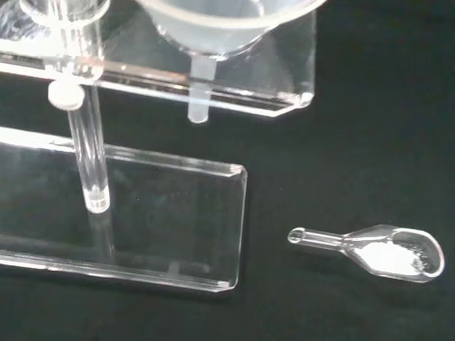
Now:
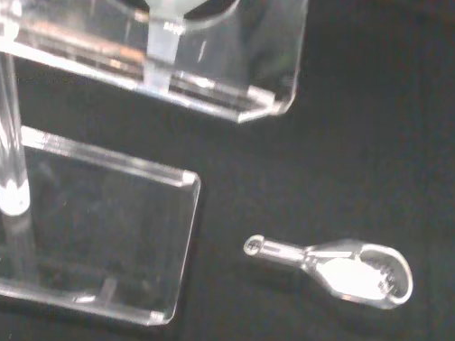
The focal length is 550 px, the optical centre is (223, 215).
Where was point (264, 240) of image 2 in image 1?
[305, 230]
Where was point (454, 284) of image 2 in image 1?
out of view
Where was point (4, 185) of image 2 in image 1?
[90, 189]
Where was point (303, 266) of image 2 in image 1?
[342, 250]
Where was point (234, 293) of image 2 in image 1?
[283, 274]
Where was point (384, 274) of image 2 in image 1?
[417, 253]
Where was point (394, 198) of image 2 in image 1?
[426, 185]
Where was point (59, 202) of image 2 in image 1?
[132, 202]
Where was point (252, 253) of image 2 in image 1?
[295, 241]
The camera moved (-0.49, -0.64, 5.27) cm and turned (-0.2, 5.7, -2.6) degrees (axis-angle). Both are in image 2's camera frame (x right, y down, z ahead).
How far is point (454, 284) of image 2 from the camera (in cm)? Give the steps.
Same point in image 1: out of view, so can't triangulate
Depth by eye ≈ 36.3 cm
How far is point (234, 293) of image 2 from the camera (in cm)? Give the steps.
Same point in image 1: (283, 274)
Lens distortion: small
Corrected for the turn = (283, 274) rotated by (0.2, -5.7, 2.6) degrees = (225, 273)
Disparity in y = 273 - 293 = -20 px
Pixels from centre = 273 - 215 = 58 px
Depth = (focal length * move down - pixels from centre * move ahead) / disparity = (550 * (-0.64) - 58 * 5.27) / (-20) = (-352 - 305.66) / (-20) = -657.66 / (-20) = 32.9 cm
